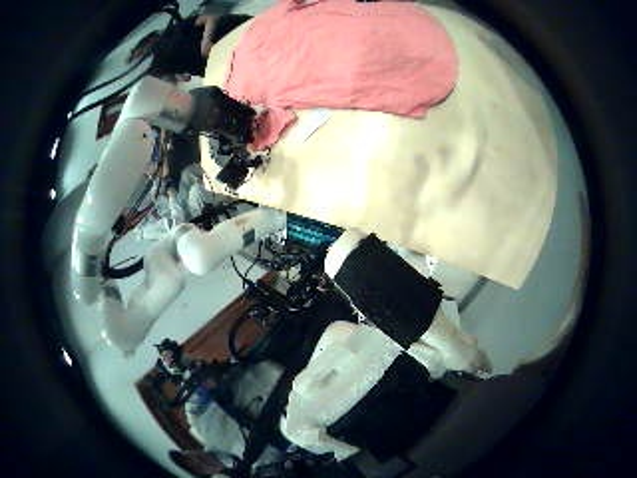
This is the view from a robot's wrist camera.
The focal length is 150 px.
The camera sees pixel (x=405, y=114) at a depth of 19.1 centimeters.
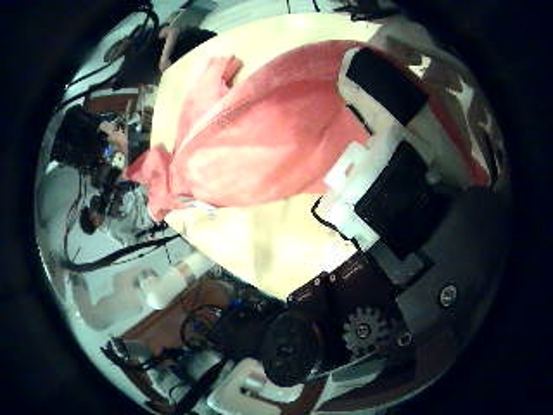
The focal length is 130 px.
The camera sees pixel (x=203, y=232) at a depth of 40.6 centimeters.
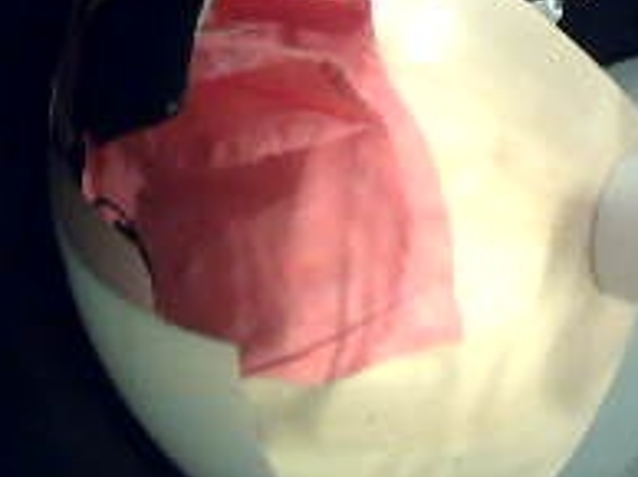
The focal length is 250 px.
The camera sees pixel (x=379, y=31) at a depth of 10.6 centimeters.
